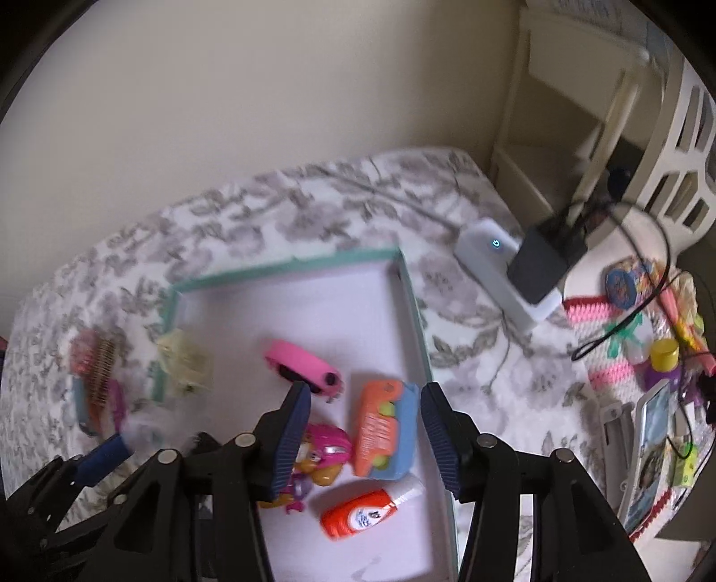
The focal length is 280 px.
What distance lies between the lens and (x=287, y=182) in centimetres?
33.6

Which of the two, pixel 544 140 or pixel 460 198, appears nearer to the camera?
pixel 460 198

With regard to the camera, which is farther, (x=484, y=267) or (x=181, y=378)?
(x=484, y=267)

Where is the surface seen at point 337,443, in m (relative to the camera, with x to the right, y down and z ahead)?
(-0.016, 0.081, 0.161)

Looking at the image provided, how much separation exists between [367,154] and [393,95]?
0.107 m

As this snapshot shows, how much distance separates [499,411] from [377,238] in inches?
8.04

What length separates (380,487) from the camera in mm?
173

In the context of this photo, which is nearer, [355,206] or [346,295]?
[346,295]

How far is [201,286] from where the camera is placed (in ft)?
0.791

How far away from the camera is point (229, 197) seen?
1.093ft

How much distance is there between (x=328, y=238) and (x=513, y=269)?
0.611ft

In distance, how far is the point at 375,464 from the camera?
6.49 inches

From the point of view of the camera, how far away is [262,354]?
22.6cm

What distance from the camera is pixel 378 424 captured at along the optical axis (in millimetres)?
177

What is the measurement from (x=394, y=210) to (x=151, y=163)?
15.23 inches

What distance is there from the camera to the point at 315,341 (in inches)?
9.06

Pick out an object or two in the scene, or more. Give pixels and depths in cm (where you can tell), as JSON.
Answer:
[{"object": "orange-and-blue carrot knife", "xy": [383, 432], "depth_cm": 17.4}, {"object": "orange-capped bottle", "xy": [367, 513], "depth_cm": 15.0}, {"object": "cluttered shelf", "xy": [649, 358]}, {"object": "box", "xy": [288, 268], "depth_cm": 24.2}, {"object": "black charger", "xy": [537, 264], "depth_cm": 17.6}]

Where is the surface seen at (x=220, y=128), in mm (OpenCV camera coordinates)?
(-202, -266, 287)
